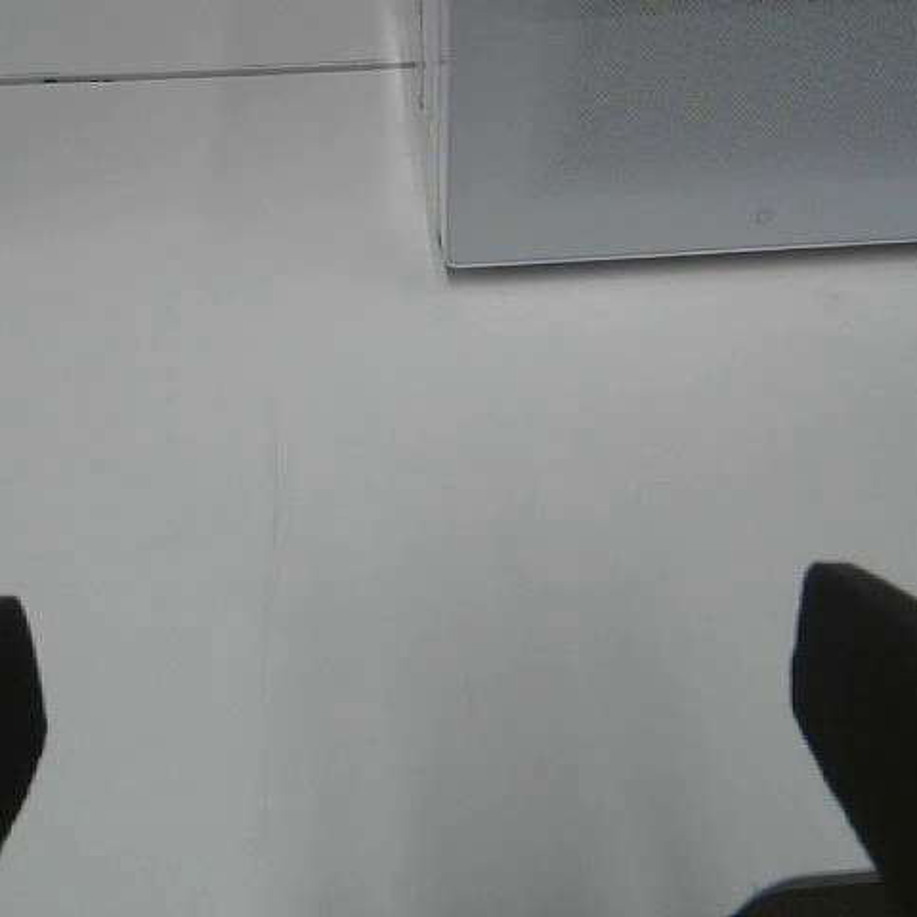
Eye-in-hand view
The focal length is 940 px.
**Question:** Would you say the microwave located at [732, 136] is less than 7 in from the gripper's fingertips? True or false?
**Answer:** false

